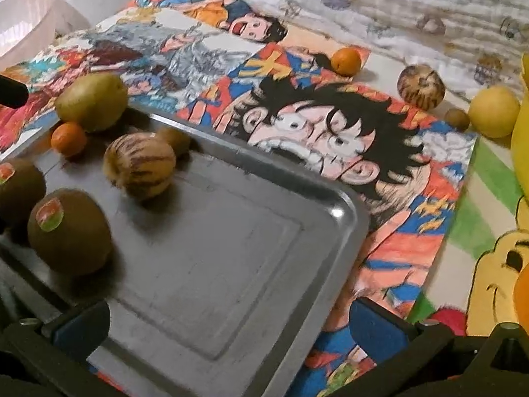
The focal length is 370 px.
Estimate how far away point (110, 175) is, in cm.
26.9
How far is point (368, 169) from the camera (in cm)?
30.4
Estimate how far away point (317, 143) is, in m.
0.321
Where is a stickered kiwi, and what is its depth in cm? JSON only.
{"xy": [69, 230], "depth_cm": 21.7}
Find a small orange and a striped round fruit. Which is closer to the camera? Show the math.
Small orange: pixel (69, 138), depth ≈ 30.3 cm
Striped round fruit: pixel (139, 166), depth ≈ 25.2 cm
Depths: 25.2 < 30.3
Answer: striped round fruit
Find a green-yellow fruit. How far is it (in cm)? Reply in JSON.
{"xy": [91, 101], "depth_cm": 30.4}
